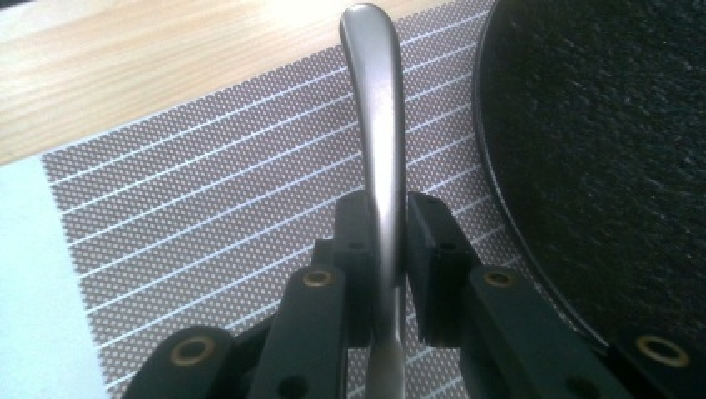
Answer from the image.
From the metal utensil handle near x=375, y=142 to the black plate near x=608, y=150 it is 98 millimeters.
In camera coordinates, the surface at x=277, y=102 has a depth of 148 millimeters.
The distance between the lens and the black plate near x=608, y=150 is 137 millimeters.
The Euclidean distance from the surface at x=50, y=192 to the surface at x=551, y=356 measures 165 millimeters.
